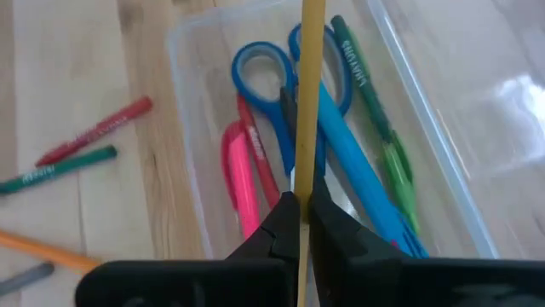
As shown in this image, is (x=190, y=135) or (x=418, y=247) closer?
(x=418, y=247)

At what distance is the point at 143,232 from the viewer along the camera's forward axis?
0.569 ft

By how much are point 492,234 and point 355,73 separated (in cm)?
12.3

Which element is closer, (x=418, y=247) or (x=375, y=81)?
(x=418, y=247)

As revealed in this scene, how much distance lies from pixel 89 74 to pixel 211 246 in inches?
6.27

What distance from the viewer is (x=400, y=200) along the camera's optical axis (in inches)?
6.17

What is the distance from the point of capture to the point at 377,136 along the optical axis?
0.172m

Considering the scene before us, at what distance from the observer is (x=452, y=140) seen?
17.0 cm

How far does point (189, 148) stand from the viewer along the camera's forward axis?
7.27 inches

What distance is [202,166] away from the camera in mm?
181

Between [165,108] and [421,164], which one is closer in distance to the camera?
[421,164]

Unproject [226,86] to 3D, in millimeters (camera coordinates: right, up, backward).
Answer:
(-32, 48, -193)

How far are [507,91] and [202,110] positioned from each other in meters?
0.199

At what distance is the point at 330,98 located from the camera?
0.166 metres

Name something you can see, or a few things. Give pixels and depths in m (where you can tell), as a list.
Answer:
- clear supply box (192,170)
- yellow pencil (311,94): 0.084 m

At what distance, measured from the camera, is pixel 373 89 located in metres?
0.176

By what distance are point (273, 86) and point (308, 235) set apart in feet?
0.403

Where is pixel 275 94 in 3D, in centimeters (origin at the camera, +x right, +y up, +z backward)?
(0.1, 4.1, -18.7)
